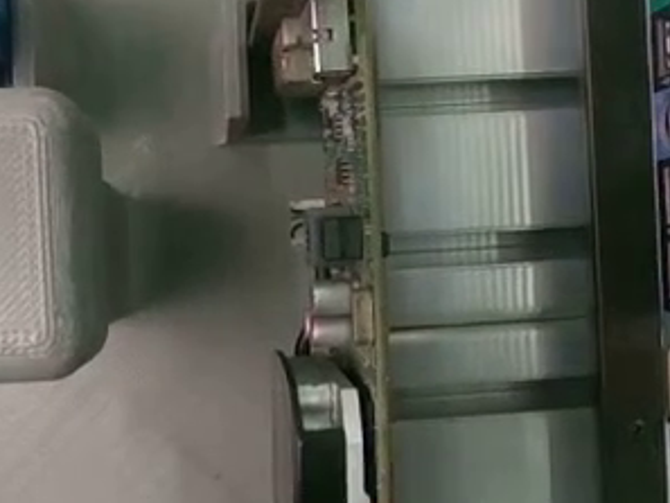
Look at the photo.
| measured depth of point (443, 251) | 23.6 cm. |
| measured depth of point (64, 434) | 21.8 cm. |
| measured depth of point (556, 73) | 23.9 cm. |
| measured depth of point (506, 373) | 23.8 cm. |
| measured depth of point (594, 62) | 22.3 cm. |
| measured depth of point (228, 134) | 20.9 cm. |
